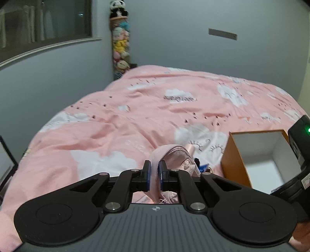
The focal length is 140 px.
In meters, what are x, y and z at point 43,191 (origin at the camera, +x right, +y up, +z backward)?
(-0.184, -0.103, -0.166)

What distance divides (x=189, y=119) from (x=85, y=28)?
200.7 centimetres

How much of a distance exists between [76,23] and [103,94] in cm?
157.5

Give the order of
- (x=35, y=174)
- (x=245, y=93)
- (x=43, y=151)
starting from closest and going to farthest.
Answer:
(x=35, y=174), (x=43, y=151), (x=245, y=93)

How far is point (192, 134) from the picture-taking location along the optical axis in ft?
1.63

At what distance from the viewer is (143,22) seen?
1790 millimetres

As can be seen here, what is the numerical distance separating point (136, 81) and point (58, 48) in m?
0.99

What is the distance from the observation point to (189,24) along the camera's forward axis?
168.5cm

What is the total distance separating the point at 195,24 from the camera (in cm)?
166.2

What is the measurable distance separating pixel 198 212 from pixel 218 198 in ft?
0.05

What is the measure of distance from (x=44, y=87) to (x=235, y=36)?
2.53 metres

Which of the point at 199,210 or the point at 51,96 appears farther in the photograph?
the point at 51,96

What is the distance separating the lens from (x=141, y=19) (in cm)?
177.0

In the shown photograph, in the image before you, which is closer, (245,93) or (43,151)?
(43,151)

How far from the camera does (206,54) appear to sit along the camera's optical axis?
1.88 metres

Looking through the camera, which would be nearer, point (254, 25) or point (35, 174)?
point (35, 174)

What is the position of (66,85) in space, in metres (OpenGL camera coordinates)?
(-0.983, 0.482, -1.337)

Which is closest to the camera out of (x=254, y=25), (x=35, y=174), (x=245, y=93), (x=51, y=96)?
(x=35, y=174)

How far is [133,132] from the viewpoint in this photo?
1.331 feet

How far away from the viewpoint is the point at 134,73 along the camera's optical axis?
116.0 cm

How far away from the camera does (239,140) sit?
0.37 m

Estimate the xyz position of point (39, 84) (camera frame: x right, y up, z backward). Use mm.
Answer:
(-1079, 413, -980)

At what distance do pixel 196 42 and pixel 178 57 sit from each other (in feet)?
1.25
